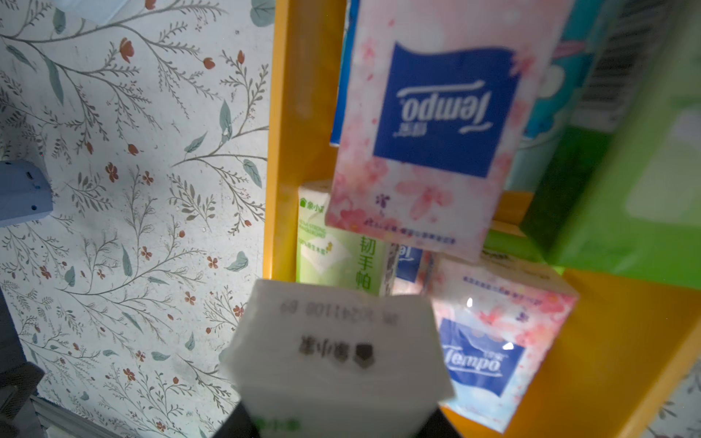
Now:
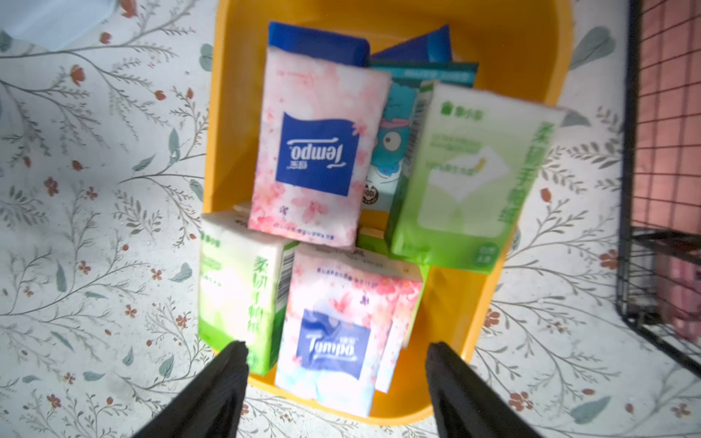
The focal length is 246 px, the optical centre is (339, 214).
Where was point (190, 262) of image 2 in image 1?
[245, 251]
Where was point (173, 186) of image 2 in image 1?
[226, 167]
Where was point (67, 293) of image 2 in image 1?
[133, 277]
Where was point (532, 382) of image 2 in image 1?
out of view
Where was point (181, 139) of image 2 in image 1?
[232, 114]
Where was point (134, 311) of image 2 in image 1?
[193, 298]
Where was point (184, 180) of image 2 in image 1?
[237, 160]
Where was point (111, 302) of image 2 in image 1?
[171, 288]
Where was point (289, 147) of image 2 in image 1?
[400, 101]
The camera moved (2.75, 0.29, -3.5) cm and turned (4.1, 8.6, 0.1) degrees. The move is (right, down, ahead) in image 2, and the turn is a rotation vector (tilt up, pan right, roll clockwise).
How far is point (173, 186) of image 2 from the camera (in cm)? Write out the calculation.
In image 1: (226, 167)
Lens distortion: small
Without the rotation = (226, 167) rotated by (-4.1, -8.6, -0.1) degrees = (179, 182)
Disparity in x = 179 − 173 = 6 px, too small to triangulate
Estimated depth ≈ 21.9 cm
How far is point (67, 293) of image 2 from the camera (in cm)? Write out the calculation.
In image 1: (133, 277)
Lens distortion: small
Without the rotation = (133, 277) rotated by (-4.1, -8.6, -0.1) degrees = (54, 308)
Disparity in y = 308 − 293 = 15 px
Pixels from centre = 308 − 214 = 94 px
Depth = (focal length × move down − pixels from centre × move ahead) ÷ disparity = (246 × 0.29 − 94 × (-3.5)) ÷ 15 = (71.34 − (-329)) ÷ 15 = 400.34 ÷ 15 = 26.7 cm
